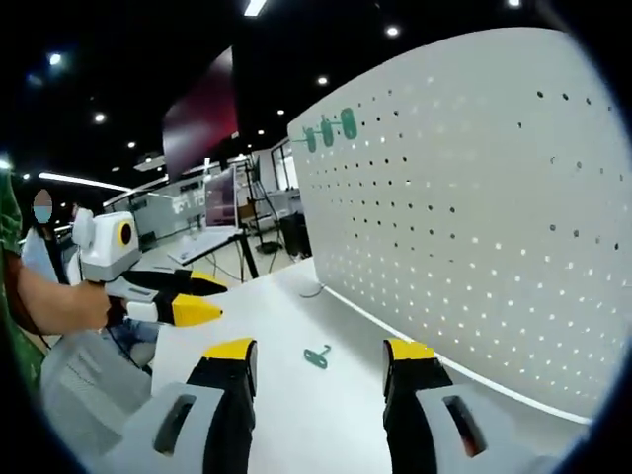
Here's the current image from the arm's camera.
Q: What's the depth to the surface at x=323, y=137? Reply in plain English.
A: The surface at x=323, y=137 has a depth from the camera of 29.6 centimetres.
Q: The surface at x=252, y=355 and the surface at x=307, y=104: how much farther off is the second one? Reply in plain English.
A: The camera's distance to the surface at x=307, y=104 is greater than its distance to the surface at x=252, y=355 by 376.0 centimetres.
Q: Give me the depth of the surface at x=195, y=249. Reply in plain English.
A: The depth of the surface at x=195, y=249 is 64.7 centimetres.
